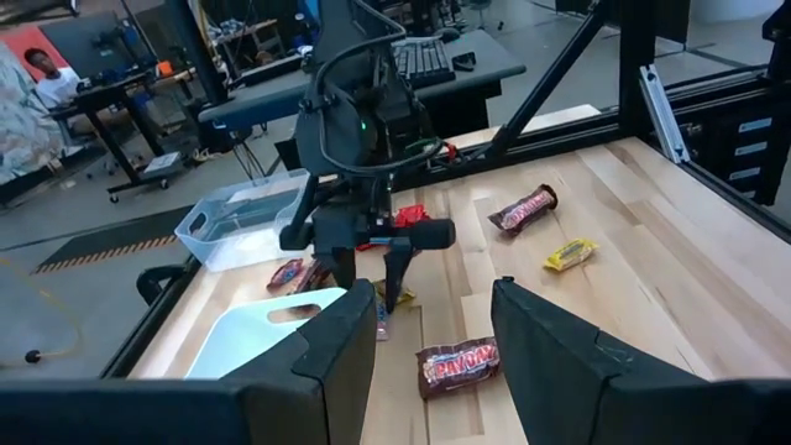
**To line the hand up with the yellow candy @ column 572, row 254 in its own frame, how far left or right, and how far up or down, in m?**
In the tool frame, pointing the fingers straight at the yellow candy @ column 572, row 254 calls for a shift of 0.177 meters to the right and 0.120 meters down.

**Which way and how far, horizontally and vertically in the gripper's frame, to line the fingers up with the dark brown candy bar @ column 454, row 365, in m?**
Move 0.036 meters to the right and 0.170 meters down.

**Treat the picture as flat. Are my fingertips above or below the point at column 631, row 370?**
In the picture, the fingertips are above the point at column 631, row 370.

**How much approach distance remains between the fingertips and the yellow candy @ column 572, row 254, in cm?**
It's 30.0 centimeters.

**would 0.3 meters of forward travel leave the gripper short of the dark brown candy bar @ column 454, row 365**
no

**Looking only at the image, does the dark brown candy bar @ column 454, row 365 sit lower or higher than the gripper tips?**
In the image, the dark brown candy bar @ column 454, row 365 appears lower than the gripper tips.

